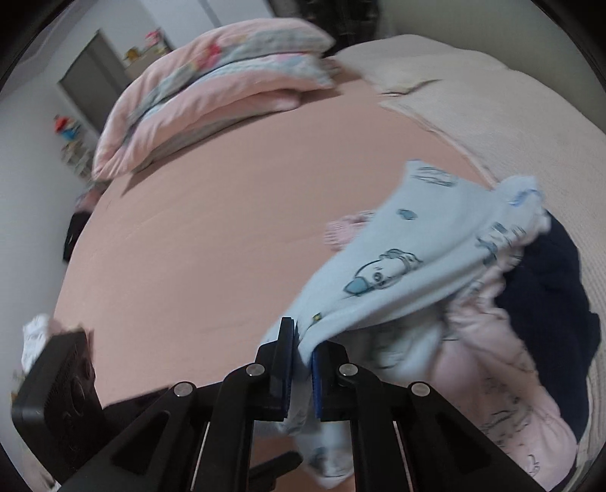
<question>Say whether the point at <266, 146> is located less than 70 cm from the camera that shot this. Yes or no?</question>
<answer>Yes.</answer>
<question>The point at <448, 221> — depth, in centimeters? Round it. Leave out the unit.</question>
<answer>12</answer>
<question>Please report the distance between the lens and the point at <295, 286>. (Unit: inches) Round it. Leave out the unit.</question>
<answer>11</answer>
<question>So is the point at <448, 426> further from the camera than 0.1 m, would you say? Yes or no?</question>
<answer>No.</answer>
